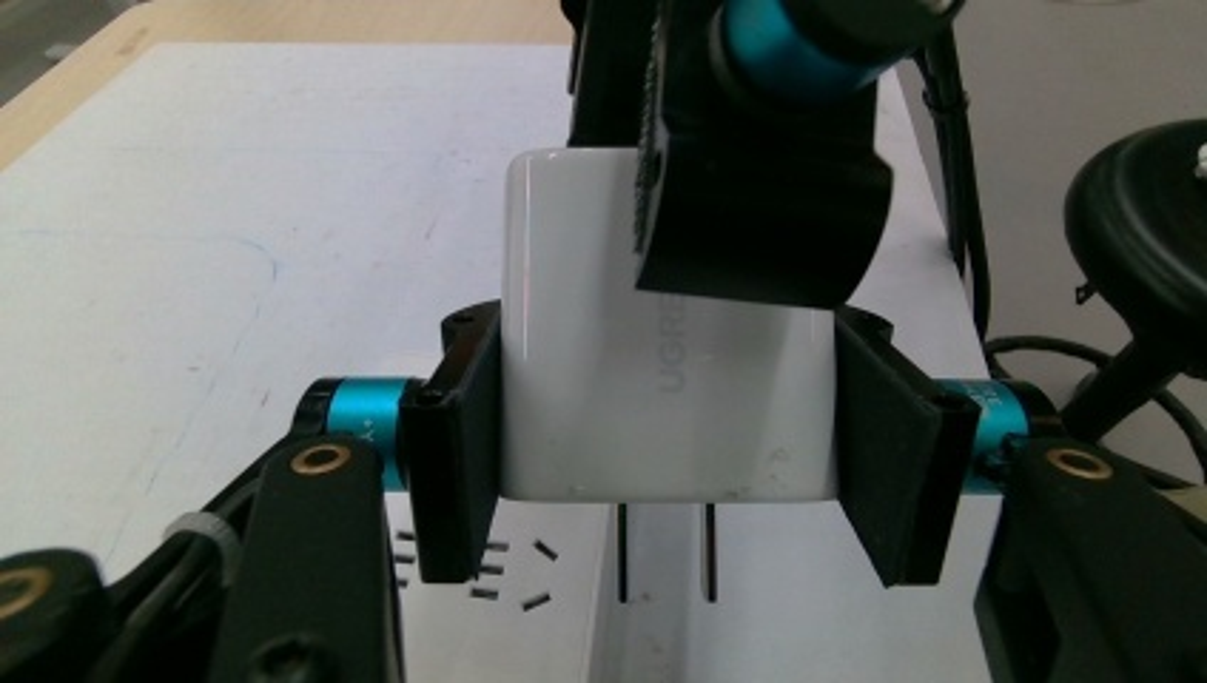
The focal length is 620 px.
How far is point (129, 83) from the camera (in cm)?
39.8
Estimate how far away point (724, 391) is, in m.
0.080
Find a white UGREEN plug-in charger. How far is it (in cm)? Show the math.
Position in the image: (667, 388)
Opposite edges: (505, 324), (832, 324)
Apparent size = 832 − 505 = 327 px
True size ≈ 4.3 cm
Depth = focal length × true size / apparent size = 620 × 4.3 / 327 = 8.2 cm
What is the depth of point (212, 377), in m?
0.248
